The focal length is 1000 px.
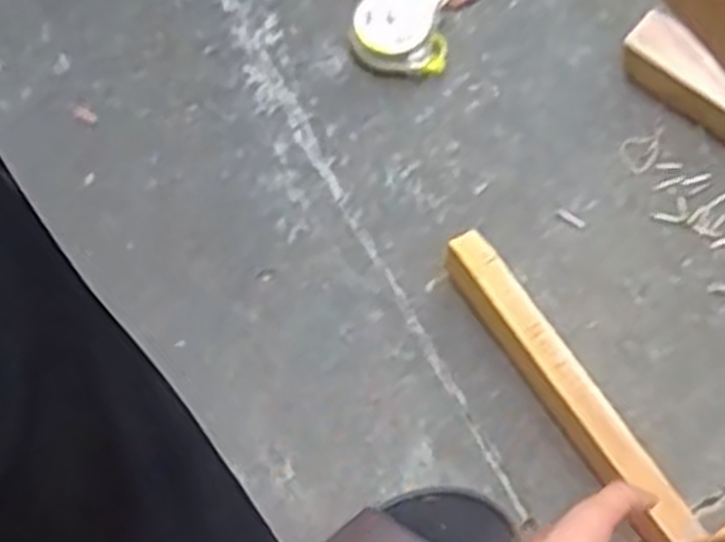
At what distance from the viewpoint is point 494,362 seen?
0.70 m

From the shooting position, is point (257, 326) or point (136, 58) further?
point (136, 58)

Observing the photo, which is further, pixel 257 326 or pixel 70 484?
pixel 257 326

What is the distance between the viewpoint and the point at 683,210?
74.2 cm

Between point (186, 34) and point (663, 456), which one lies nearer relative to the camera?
point (663, 456)

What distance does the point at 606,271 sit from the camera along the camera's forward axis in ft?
2.38

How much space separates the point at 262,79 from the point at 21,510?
526 mm

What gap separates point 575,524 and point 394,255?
294mm

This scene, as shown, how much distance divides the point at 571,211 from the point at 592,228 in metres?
0.02

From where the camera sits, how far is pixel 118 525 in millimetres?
394

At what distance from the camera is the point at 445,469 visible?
676mm

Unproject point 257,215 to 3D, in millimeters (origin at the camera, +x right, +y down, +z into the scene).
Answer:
(-79, -41, 770)

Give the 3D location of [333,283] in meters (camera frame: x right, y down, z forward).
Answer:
(-0.020, 0.010, 0.735)

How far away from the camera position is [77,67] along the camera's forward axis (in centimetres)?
84.4

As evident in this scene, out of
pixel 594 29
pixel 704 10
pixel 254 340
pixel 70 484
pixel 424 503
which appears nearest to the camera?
pixel 704 10

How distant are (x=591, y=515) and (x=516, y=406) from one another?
7.21 inches

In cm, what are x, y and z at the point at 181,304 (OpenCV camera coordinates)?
(-13.2, 2.5, 74.9)

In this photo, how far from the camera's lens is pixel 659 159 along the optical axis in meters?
0.76

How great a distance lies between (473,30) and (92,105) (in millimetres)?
314

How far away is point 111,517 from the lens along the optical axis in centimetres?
38.9

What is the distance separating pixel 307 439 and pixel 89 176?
0.28 meters

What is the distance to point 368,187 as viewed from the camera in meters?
0.77

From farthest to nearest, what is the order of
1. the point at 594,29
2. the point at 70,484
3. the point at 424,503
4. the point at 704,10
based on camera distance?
the point at 594,29 → the point at 424,503 → the point at 70,484 → the point at 704,10
